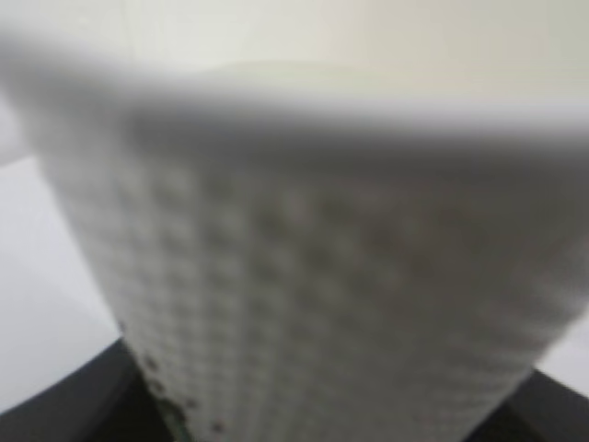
- Pixel x=26, y=273 is how far from the camera, in m?
- 0.250 m
- Which of pixel x=28, y=224 or pixel x=38, y=361 is the shorter distance from the camera?
- pixel x=38, y=361
- What is the distance between the camera and pixel x=79, y=307, in m?
- 0.235 m
- From the camera, how far is pixel x=53, y=360, in m?
- 0.209 m
- Along the viewing direction, how far away is pixel x=21, y=366, in m?
- 0.204 m
- Is the camera more than 0.5 m away from pixel x=99, y=325?
- nope
